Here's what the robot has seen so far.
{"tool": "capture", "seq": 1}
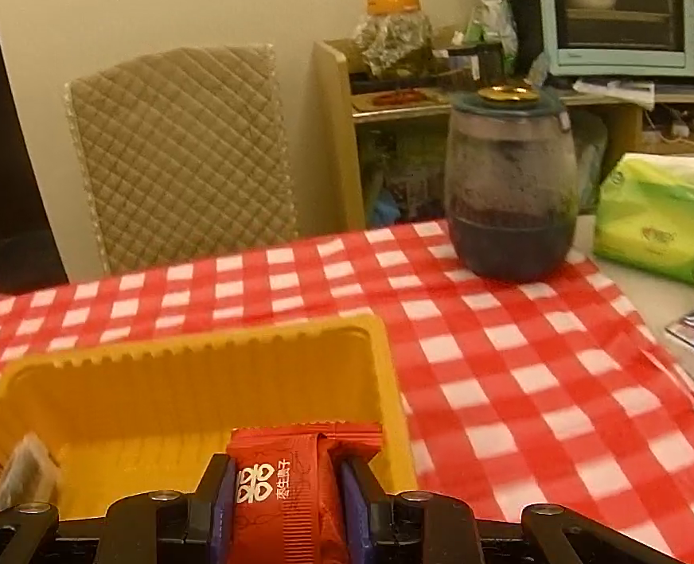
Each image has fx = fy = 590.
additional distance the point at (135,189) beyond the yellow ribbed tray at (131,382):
0.766 metres
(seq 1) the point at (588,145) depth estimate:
1.202 metres
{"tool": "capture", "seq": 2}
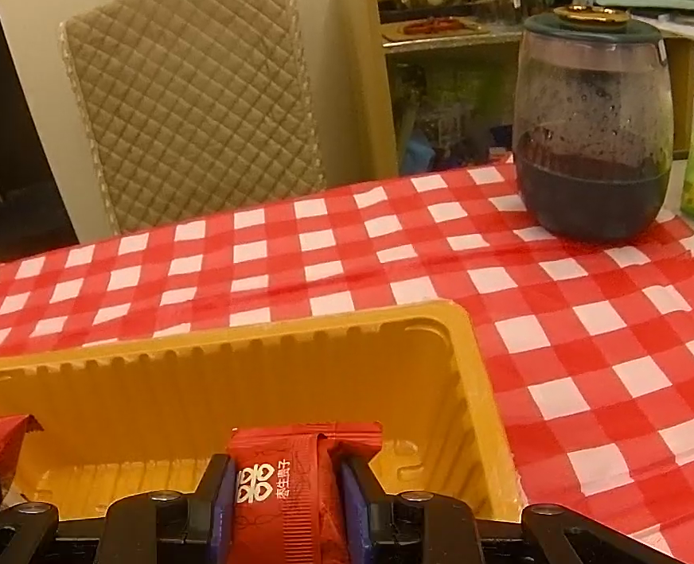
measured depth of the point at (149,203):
1.094 metres
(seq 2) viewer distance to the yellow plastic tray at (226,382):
0.286 metres
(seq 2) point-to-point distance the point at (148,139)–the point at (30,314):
0.664 metres
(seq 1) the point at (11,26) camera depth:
1.167 metres
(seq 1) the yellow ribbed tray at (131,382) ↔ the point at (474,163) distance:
0.333 metres
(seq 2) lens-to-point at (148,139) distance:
1.038 metres
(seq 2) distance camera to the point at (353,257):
0.450 metres
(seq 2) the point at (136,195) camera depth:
1.083 metres
